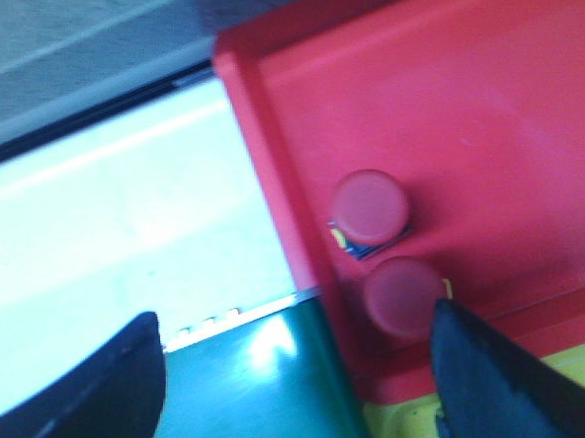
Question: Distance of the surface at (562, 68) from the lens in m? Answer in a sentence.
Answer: I'd say 0.288 m.

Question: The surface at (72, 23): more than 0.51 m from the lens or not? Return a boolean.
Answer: False

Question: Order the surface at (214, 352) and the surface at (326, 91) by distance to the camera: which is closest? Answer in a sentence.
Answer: The surface at (214, 352) is in front.

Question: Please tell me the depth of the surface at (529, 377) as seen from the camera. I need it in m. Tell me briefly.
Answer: Maybe 0.079 m.

